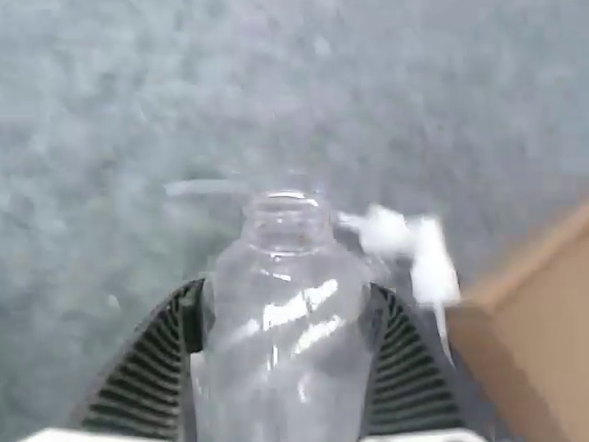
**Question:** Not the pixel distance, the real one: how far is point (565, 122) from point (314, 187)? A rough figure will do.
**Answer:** ~18 centimetres

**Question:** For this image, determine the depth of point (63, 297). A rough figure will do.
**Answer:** ~23 centimetres

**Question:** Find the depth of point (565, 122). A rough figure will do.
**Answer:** ~30 centimetres

